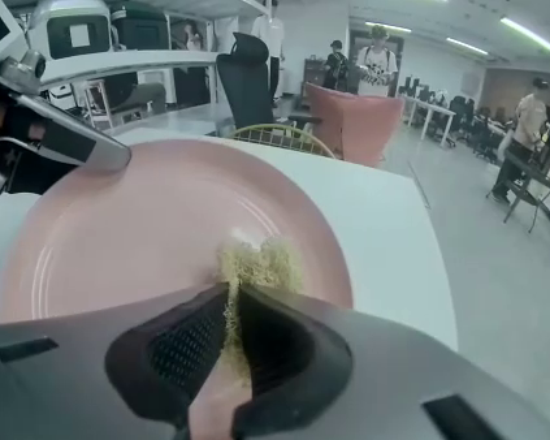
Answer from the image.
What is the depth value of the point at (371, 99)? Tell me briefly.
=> Maybe 99.1 centimeters.
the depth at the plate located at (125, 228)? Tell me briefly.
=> I'd estimate 14.0 centimeters.
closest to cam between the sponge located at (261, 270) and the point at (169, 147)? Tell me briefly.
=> The sponge located at (261, 270) is closer to the camera.
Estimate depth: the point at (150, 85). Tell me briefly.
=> Somewhere near 125.3 centimeters.
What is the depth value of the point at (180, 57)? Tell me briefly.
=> Roughly 60.7 centimeters from the viewpoint.
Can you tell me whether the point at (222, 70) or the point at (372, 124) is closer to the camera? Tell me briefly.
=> The point at (222, 70), it seems.
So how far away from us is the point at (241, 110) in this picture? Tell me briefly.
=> That's 96.5 centimeters.
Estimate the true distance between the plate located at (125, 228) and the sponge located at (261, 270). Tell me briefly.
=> Roughly 12.5 centimeters.
